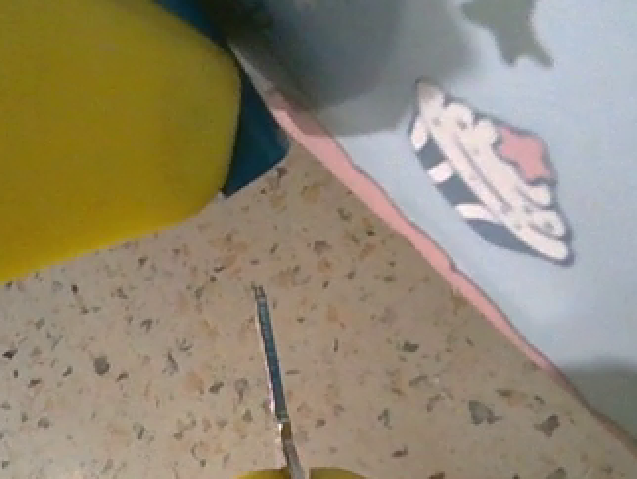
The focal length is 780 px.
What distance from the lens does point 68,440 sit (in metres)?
0.144

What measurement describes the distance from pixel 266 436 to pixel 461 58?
9.1cm

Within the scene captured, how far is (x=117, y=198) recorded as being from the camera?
0.063 meters

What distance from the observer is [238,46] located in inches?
3.16

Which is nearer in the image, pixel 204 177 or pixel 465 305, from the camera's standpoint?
pixel 204 177

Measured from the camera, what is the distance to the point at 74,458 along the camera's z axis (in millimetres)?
143

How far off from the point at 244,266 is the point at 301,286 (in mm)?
12

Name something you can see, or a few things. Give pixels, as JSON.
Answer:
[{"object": "tin", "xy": [606, 80]}, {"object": "key", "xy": [279, 384]}]

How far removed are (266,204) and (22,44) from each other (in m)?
0.090

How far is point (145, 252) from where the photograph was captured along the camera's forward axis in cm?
14.8

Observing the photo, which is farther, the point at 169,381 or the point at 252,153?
the point at 169,381

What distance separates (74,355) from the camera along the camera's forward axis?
0.487ft

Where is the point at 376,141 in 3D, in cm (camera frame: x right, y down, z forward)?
(0.5, -0.9, 7.2)

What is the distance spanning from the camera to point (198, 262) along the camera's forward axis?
14.3 cm

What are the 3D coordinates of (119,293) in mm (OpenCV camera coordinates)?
(-38, 10, 148)

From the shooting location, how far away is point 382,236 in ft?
0.430

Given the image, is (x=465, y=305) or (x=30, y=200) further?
(x=465, y=305)
